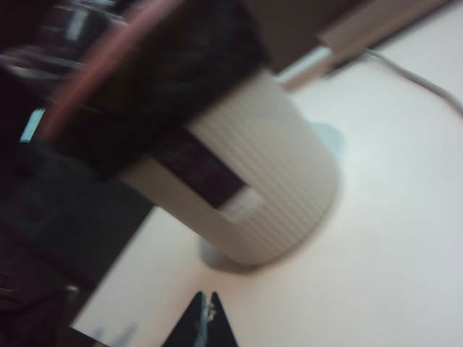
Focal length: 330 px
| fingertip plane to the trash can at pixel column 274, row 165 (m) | 0.220 |
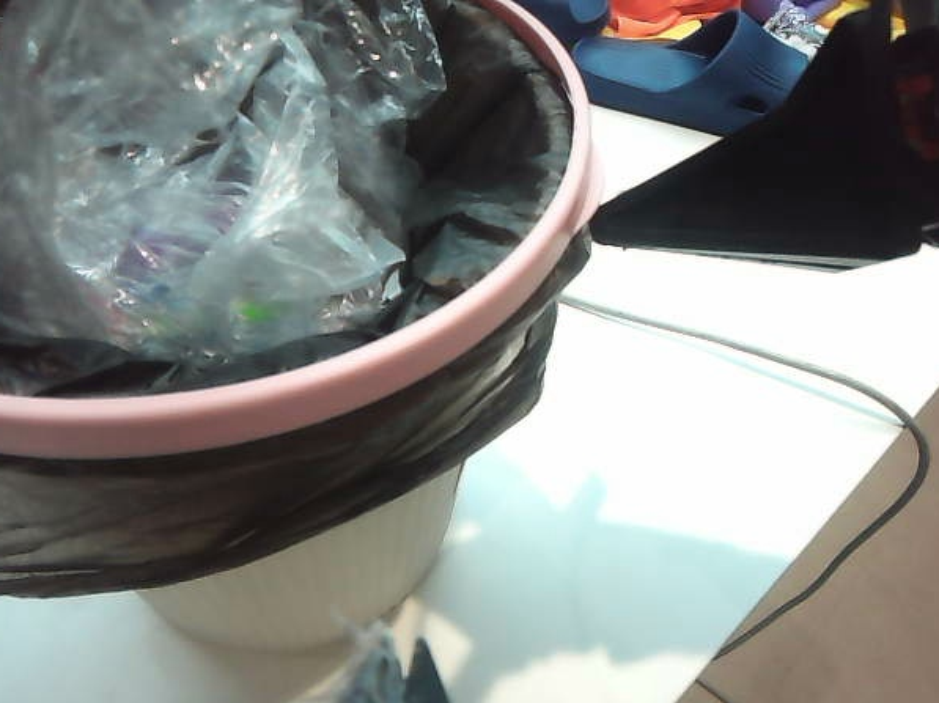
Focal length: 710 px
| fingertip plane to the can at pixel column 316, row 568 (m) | 0.148 |
